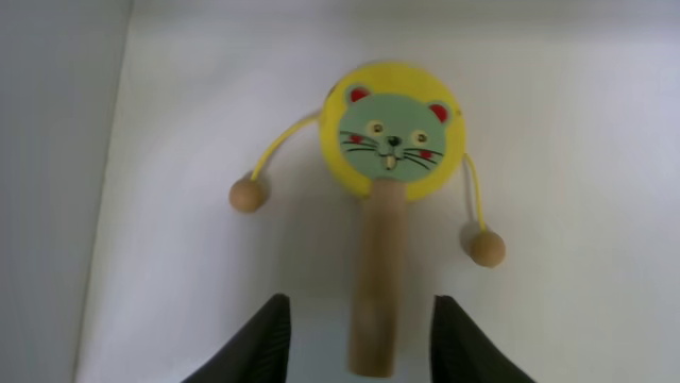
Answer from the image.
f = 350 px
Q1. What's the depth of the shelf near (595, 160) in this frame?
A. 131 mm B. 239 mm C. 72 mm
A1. A

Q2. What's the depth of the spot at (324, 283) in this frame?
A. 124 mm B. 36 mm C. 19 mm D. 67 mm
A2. A

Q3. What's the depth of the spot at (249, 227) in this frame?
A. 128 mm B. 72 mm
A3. A

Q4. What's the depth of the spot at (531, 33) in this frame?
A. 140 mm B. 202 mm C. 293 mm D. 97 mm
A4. A

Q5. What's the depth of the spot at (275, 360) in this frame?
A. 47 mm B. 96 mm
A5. B

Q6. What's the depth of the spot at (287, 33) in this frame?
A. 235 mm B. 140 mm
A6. B

